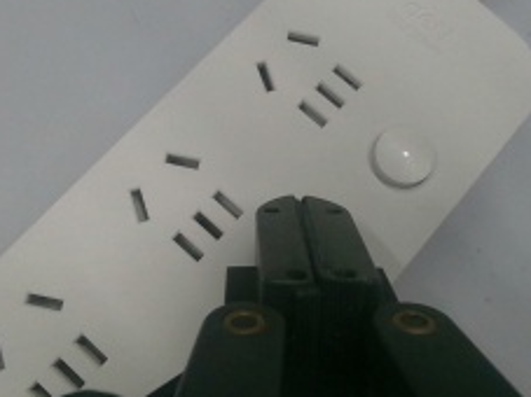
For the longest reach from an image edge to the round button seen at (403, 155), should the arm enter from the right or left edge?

left

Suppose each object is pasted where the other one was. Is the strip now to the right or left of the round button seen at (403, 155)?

right

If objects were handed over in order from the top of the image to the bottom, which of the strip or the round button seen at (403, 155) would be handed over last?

the strip

